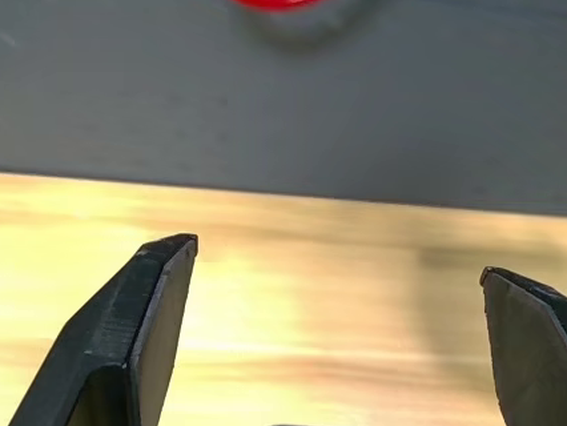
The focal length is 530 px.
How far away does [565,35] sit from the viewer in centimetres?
22.8

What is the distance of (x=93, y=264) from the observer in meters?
0.288

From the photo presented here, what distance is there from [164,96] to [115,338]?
0.665ft

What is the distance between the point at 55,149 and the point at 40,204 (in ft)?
0.122

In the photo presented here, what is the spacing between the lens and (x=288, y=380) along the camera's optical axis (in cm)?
24.1

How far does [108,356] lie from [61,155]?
9.93 inches

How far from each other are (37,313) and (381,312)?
0.174 metres

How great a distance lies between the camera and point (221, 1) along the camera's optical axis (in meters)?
0.226

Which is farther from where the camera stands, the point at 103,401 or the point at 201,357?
the point at 201,357

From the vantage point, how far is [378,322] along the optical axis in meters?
0.258

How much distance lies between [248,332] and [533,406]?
0.586 ft

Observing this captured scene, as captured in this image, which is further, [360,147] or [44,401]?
[360,147]

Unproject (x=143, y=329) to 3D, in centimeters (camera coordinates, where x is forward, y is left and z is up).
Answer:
(8.7, 2.3, -1.9)

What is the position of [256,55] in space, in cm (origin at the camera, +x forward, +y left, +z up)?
(24.6, 1.3, 7.2)

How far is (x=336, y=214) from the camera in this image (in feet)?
0.997

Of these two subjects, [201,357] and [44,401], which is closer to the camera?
[44,401]

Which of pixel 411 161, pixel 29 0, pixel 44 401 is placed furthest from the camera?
pixel 411 161

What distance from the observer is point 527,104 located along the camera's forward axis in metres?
0.258

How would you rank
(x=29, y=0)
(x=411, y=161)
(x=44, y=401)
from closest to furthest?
1. (x=44, y=401)
2. (x=29, y=0)
3. (x=411, y=161)

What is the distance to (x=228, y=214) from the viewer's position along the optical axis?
30.7 centimetres

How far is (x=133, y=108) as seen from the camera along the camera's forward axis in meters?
0.275

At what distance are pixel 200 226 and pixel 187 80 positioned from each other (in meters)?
0.083

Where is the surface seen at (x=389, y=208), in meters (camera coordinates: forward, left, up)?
(0.306, -0.061, 0.003)
